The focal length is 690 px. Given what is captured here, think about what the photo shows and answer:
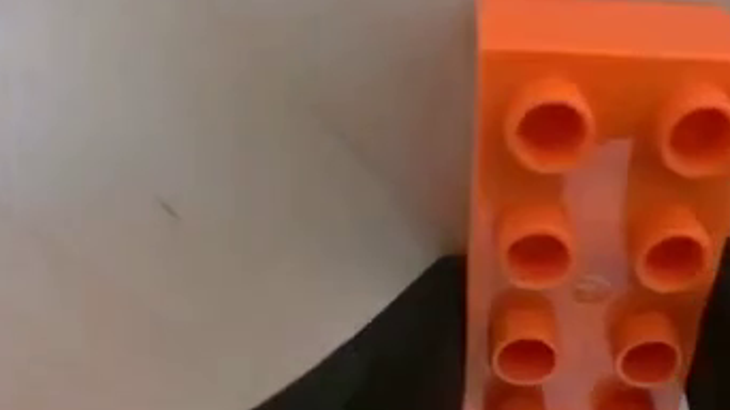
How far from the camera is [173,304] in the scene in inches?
4.97

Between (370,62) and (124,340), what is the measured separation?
71mm

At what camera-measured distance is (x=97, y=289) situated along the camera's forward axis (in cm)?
12.7

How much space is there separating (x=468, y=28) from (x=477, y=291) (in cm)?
3.5

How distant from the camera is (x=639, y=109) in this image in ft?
0.237

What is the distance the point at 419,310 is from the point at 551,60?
3.4 cm

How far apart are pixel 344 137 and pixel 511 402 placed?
0.045m

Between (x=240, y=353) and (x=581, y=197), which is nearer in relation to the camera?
(x=581, y=197)

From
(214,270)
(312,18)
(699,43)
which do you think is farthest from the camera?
(214,270)

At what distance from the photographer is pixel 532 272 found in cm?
8.2

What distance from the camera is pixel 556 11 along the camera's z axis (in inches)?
3.20

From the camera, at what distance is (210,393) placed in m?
0.138

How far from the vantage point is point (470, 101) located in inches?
3.77

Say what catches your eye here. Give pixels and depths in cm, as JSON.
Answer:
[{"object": "orange eight-stud brick", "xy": [609, 206], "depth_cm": 7.9}]

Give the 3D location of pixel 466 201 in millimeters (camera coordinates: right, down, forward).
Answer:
(16, -1, 106)

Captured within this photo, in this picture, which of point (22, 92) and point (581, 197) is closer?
point (581, 197)

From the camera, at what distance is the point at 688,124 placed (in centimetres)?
7.2

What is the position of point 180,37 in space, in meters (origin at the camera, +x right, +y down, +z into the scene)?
(-0.025, -0.023, 0.099)
